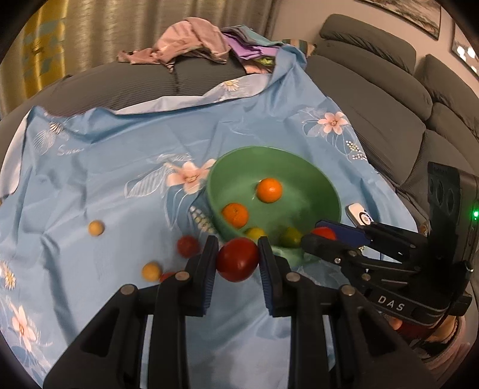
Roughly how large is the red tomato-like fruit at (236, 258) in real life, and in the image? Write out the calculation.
Real size ≈ 2.4 cm
Edge pixels: (222, 246), (253, 272)
Size in the image = √((253 - 222)² + (272 - 246)²) = 40 px
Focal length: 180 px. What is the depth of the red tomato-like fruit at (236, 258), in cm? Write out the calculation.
Distance from the camera = focal length × real size / size in the image = 180 × 2.4 / 40 = 10.8 cm
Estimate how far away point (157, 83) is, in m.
0.444
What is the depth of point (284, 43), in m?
0.515
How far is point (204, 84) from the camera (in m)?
0.520
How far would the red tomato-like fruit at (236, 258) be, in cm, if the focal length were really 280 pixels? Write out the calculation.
Distance from the camera = focal length × real size / size in the image = 280 × 2.4 / 40 = 16.8 cm
